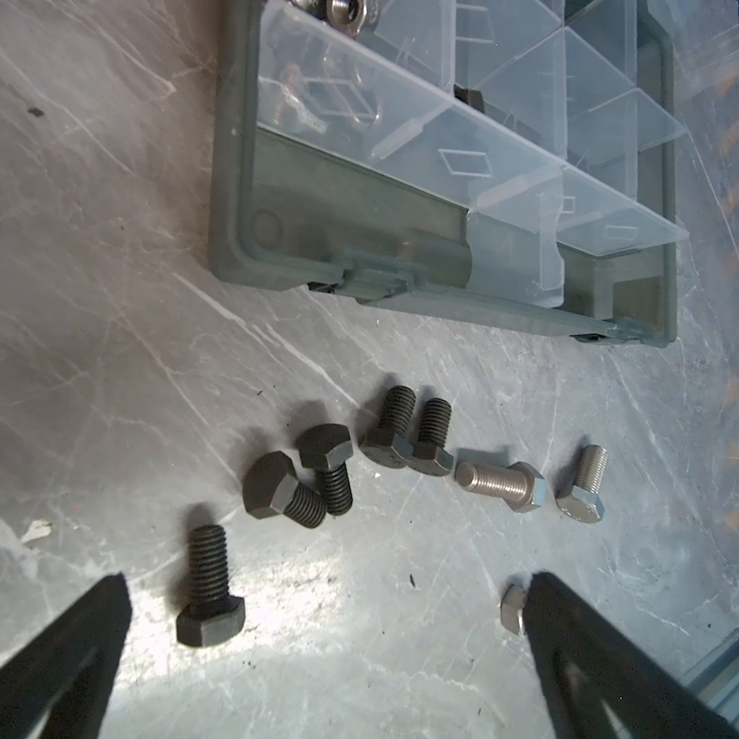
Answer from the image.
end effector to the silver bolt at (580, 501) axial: 13.7 cm.
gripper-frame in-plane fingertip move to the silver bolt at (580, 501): Right by 16.5 cm, then down by 10.7 cm.
